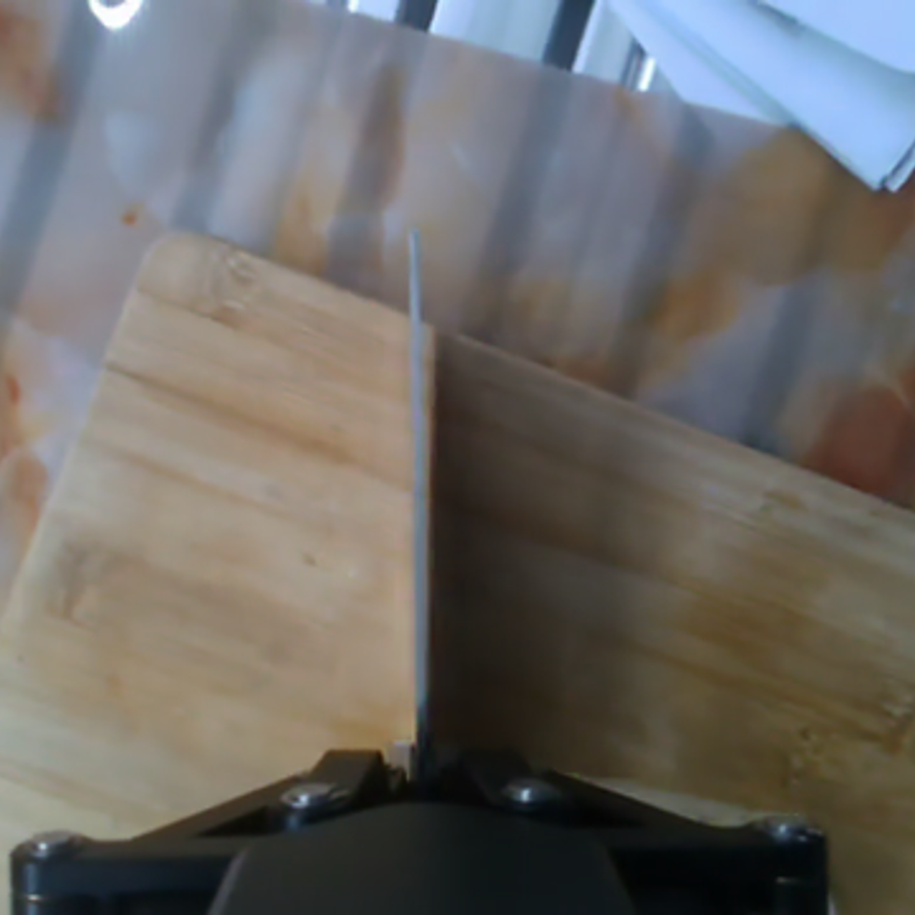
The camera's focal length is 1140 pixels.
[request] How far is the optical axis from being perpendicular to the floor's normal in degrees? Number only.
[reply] 86
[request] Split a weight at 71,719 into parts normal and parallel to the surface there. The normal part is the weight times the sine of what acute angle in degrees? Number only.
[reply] 90
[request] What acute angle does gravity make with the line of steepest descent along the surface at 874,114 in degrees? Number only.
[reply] 83
